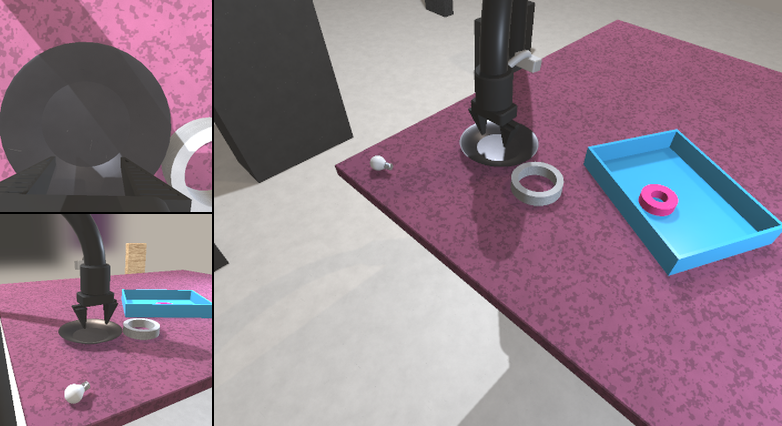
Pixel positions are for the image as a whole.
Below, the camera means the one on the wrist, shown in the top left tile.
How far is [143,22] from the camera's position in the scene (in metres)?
0.157

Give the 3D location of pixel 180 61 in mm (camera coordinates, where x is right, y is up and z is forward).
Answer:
(77, 48, 168)

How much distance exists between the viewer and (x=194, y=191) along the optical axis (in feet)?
0.645

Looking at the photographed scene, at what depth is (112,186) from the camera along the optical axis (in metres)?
0.179

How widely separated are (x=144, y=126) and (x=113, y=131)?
3.3cm

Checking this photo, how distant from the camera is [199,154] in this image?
0.630ft

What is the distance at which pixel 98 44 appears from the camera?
141 mm

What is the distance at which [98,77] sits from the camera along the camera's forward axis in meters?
0.159

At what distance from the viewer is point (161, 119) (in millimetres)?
162

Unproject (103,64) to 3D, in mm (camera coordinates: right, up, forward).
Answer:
(-3, 41, 151)

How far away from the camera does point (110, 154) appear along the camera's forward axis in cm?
18.2

